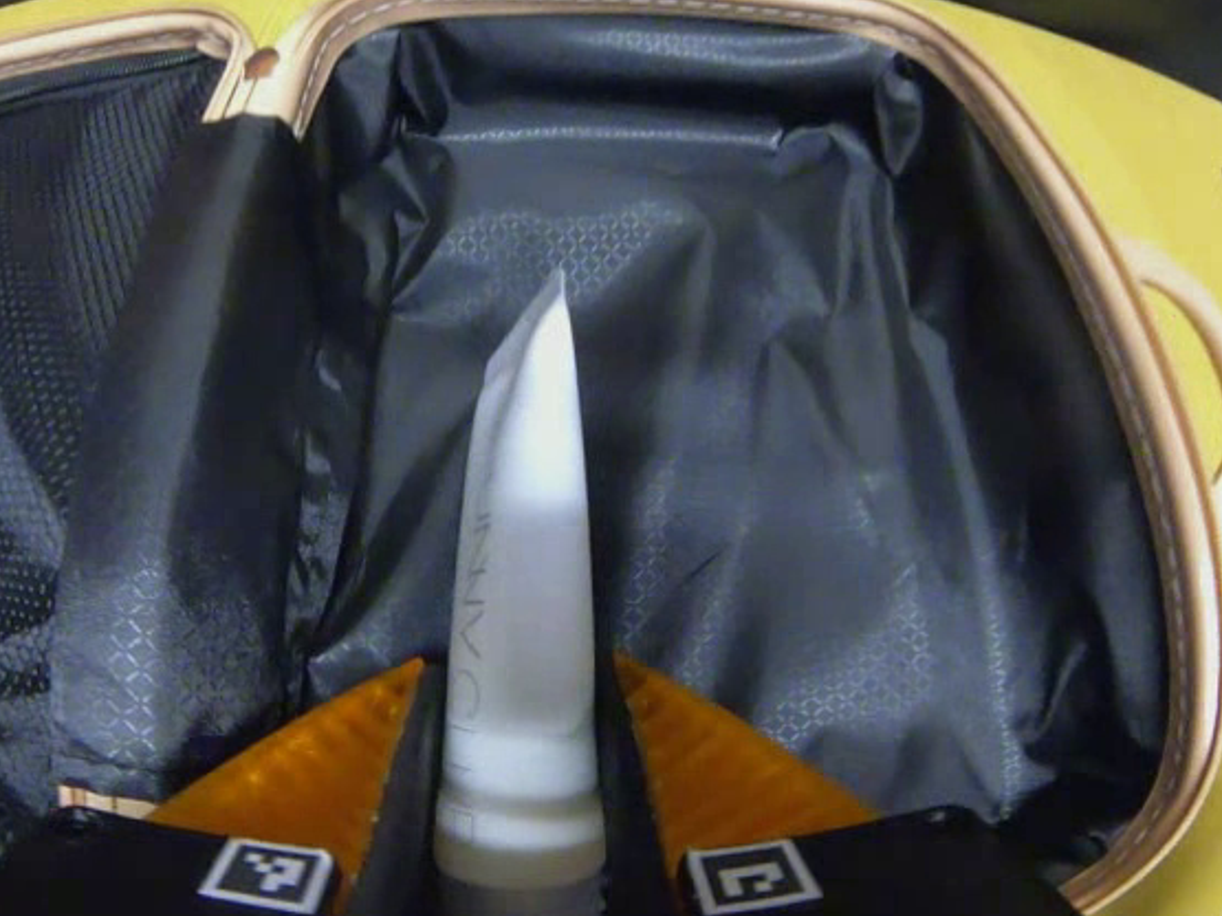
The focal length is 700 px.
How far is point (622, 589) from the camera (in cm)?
15.8
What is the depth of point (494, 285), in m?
0.194
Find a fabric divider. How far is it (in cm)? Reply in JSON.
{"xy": [190, 437], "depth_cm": 10.7}
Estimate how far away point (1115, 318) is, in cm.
13.0
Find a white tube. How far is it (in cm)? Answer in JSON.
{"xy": [525, 566], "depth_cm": 12.7}
